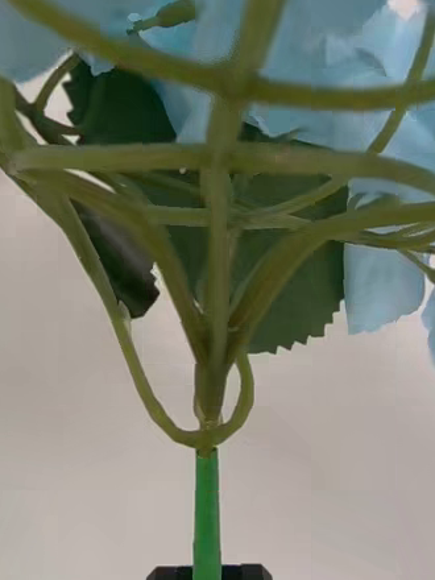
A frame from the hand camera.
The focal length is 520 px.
The depth at the surface at (90, 448) is 273 millimetres.
The vector from the surface at (323, 456) to the surface at (270, 430) has a length of 30 millimetres.
The surface at (280, 364) has a depth from the camera of 269 millimetres.
Going straight from the surface at (280, 364) to the surface at (425, 433) covers 81 millimetres.
